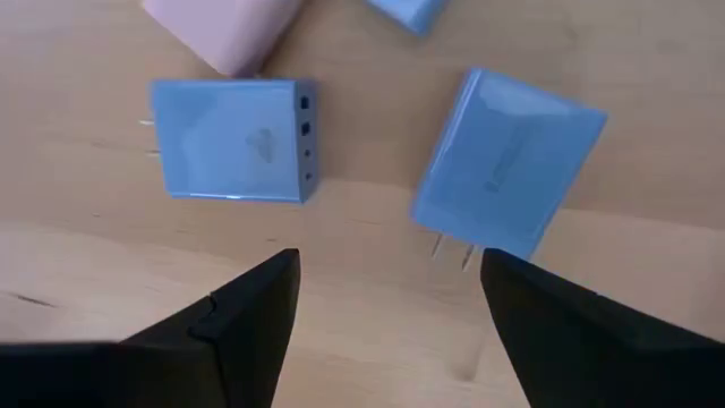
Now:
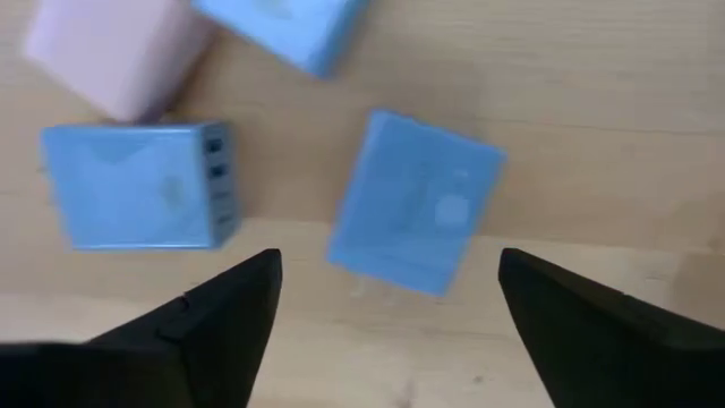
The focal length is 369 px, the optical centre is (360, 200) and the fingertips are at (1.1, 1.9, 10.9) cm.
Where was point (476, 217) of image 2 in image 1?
[570, 181]
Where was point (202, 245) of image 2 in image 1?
[292, 198]
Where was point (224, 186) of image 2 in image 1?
[310, 144]
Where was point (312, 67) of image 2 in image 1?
[414, 21]
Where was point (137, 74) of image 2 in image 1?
[239, 30]
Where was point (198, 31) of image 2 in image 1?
out of view
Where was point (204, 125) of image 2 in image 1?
[297, 81]
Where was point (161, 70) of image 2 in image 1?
[260, 28]
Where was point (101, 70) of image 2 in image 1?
[207, 26]
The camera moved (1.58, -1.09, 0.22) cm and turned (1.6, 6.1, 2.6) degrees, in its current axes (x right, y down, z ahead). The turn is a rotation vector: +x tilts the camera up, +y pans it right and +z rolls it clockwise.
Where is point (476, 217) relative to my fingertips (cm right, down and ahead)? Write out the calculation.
Match in image 1: (570, 181)
Lens distortion: small
Corrected for the turn = (570, 181) rotated by (-1.6, -6.1, -2.6) degrees = (520, 184)
Parallax in x = 520 - 476 = 44 px
Pixels from centre = 520 - 360 = 160 px
Depth = (focal length * move right - pixels from centre * move ahead) / parallax = (369 * 1.58 - 160 * 0.22) / 44 = (583.02 - 35.2) / 44 = 547.82 / 44 = 12.5 cm
Right of the camera = (x - centre x) * depth / focal length = (476 - 360) * 12.5 / 369 = 3.9 cm
Down from the camera = (y - centre y) * depth / focal length = (217 - 200) * 12.5 / 369 = 0.6 cm
Offset = (right, down, depth) - fingertips = (3.9, 0.6, 12.5) - (1.1, 1.9, 10.9) = (2.8, -1.3, 1.6) cm
Would closing now pinch that exact spot? no
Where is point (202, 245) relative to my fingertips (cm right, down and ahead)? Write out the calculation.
Match in image 1: (292, 198)
Lens distortion: small
Corrected for the turn = (292, 198) rotated by (-1.6, -6.1, -2.6) degrees = (251, 212)
Parallax in x = 251 - 202 = 49 px
Pixels from centre = 251 - 360 = -109 px
Depth = (focal length * move right - pixels from centre * move ahead) / parallax = (369 * 1.58 - (-109) * 0.22) / 49 = (583.02 - (-23.98)) / 49 = 607 / 49 = 12.4 cm
Right of the camera = (x - centre x) * depth / focal length = (202 - 360) * 12.4 / 369 = -5.3 cm
Down from the camera = (y - centre y) * depth / focal length = (245 - 200) * 12.4 / 369 = 1.5 cm
Offset = (right, down, depth) - fingertips = (-5.3, 1.5, 12.4) - (1.1, 1.9, 10.9) = (-6.4, -0.4, 1.5) cm
Would closing now pinch that exact spot? no
